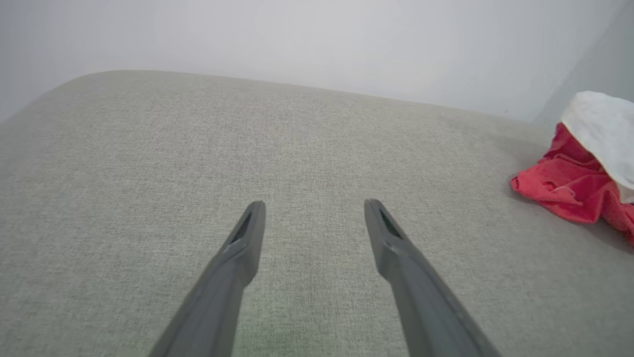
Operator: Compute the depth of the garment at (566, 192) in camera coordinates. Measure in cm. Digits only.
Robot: 23.6
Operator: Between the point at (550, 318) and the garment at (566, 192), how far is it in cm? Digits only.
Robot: 13.1
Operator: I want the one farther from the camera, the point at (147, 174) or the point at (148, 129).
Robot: point at (148, 129)
